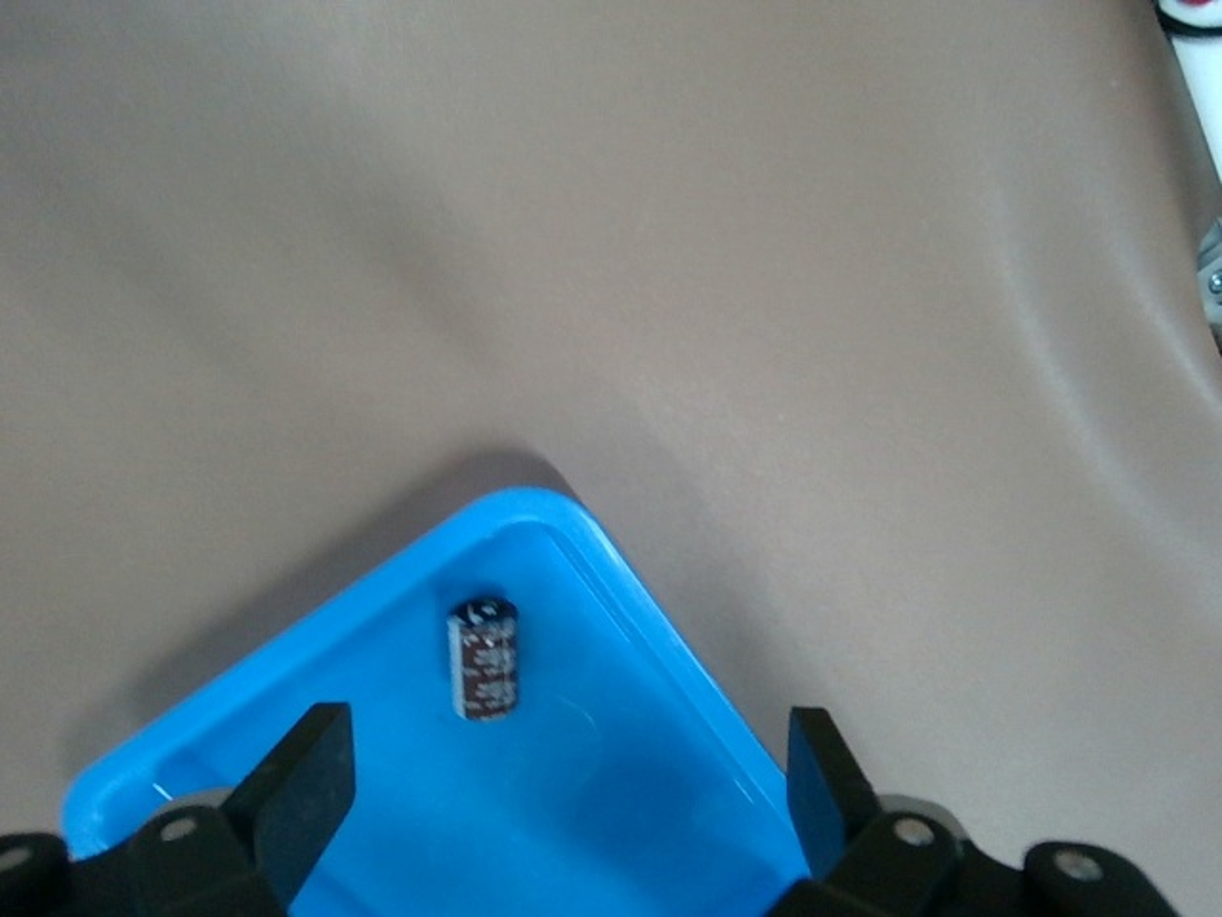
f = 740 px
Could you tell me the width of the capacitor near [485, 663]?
About 2.8 cm.
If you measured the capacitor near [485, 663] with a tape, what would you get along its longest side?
About 5.2 cm.
